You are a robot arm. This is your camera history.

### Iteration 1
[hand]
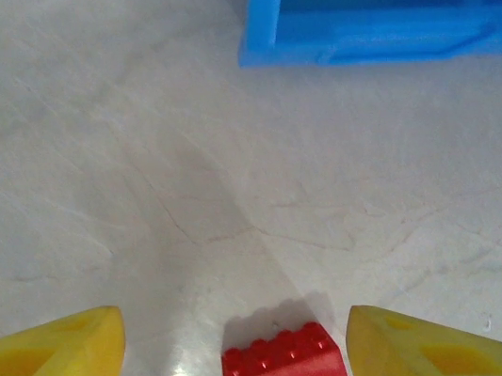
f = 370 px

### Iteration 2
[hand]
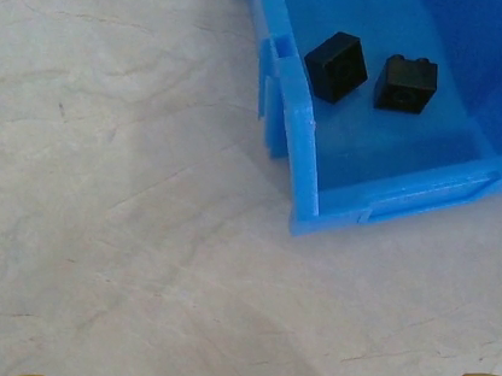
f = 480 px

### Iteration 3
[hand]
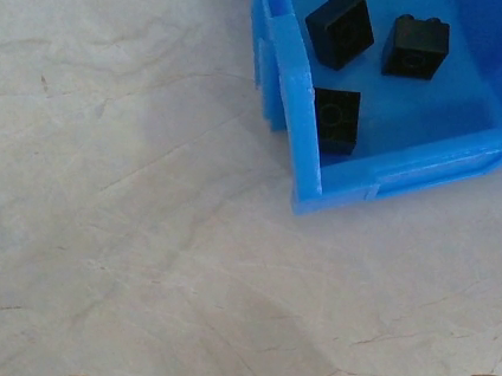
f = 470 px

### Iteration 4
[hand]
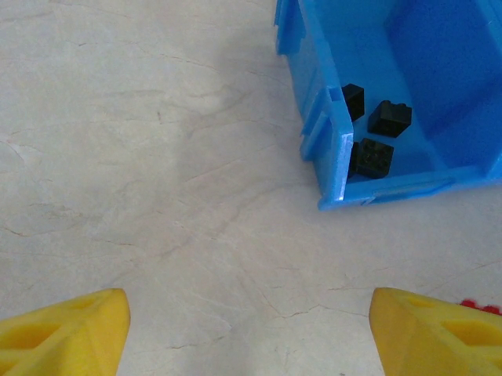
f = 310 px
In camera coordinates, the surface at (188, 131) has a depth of 13.0 inches.
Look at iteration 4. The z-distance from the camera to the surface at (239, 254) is 11.5 inches.
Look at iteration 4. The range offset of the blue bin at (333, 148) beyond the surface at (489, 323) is 6.3 inches.
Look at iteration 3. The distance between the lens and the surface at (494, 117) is 11.2 inches.
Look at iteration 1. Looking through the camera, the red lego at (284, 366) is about 7.6 inches away.
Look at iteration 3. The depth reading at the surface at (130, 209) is 11.1 inches.
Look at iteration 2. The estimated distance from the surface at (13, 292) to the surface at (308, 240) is 7.3 inches.
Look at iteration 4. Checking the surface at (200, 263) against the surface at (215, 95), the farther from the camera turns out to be the surface at (215, 95).
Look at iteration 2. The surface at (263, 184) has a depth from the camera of 12.3 inches.
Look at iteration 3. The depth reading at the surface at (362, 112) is 11.4 inches.
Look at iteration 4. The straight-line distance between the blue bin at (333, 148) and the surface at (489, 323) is 6.8 inches.
